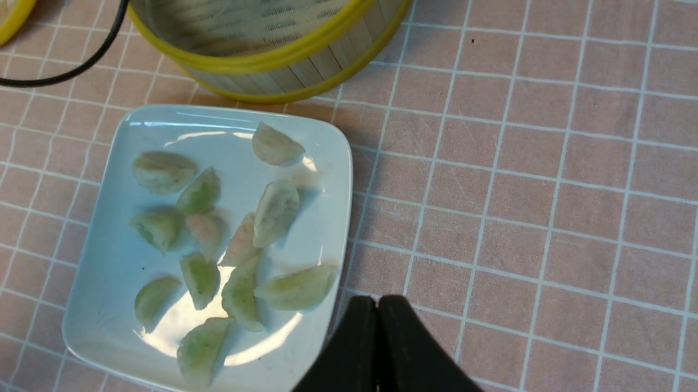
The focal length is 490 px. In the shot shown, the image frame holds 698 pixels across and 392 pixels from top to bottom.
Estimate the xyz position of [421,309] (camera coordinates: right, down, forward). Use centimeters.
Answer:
(4.8, 8.1, 38.3)

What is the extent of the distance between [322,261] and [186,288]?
12.5 cm

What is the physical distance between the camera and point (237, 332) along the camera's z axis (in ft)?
1.33

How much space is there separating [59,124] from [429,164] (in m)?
0.38

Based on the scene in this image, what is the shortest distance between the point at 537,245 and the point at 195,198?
0.28 metres

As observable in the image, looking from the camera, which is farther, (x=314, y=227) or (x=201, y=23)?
(x=201, y=23)

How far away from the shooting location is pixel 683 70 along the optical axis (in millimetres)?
374

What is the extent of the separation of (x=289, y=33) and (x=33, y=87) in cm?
30.1

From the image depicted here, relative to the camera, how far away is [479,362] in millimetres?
366

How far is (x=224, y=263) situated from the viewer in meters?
0.42

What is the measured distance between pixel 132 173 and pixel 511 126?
1.115 feet

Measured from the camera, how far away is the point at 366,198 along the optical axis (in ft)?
1.35

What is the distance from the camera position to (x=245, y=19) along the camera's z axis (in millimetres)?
445

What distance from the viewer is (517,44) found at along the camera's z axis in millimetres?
409

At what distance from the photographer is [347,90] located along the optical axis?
0.44m

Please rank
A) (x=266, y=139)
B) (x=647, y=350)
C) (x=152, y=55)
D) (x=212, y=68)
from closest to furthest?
1. (x=647, y=350)
2. (x=212, y=68)
3. (x=266, y=139)
4. (x=152, y=55)

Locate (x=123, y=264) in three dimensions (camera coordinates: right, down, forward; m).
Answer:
(-0.213, 0.054, 0.449)

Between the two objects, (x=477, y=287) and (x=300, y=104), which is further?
(x=300, y=104)

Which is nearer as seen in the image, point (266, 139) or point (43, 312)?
point (266, 139)

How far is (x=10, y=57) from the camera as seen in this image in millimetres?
544

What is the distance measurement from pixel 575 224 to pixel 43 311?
474 millimetres

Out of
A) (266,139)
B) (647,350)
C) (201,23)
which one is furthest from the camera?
(201,23)

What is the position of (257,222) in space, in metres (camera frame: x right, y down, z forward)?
(-0.083, 0.014, 0.404)
